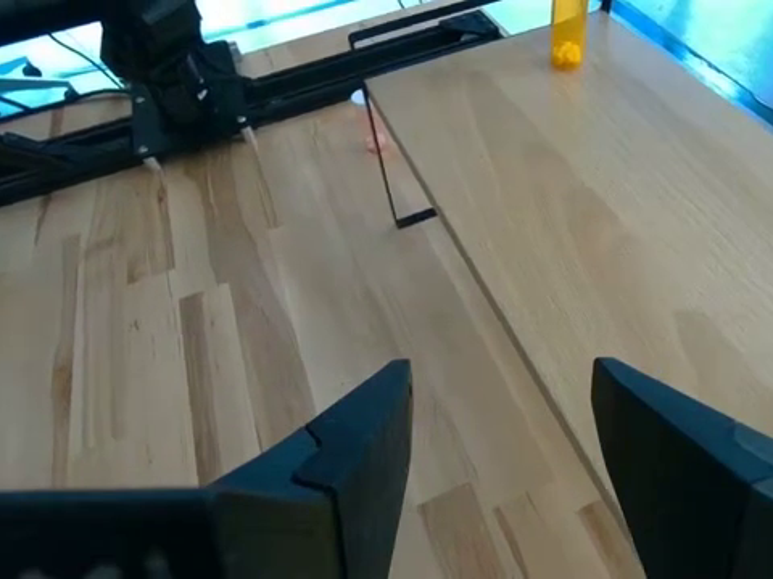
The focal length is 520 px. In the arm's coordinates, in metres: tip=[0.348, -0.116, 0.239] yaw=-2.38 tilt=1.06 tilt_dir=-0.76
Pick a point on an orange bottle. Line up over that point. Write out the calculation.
Orange bottle: pixel (569, 32)
Spot straight below the gripper: below the picture
Offset right in the picture: about 0.054 m
Offset up in the picture: about 0.290 m
Picture right, in the arm's axes = (cos(yaw), sin(yaw)) = (cos(-2.38), sin(-2.38)) = (-0.724, -0.690)
Picture up, in the arm's axes = (-sin(yaw), cos(yaw)) = (0.690, -0.724)
Move = offset right * picture right + offset up * picture up = 0.054 * (-0.724, -0.690) + 0.290 * (0.690, -0.724) = (0.161, -0.247) m
Goal = tip + move = (0.348, -0.116) + (0.161, -0.247) = (0.509, -0.363) m
Length of the move = sqrt(0.161^2 + (-0.247)^2) = 0.295 m
Lined up before the move (within 0.02 m)? 0.295 >= 0.02, so no
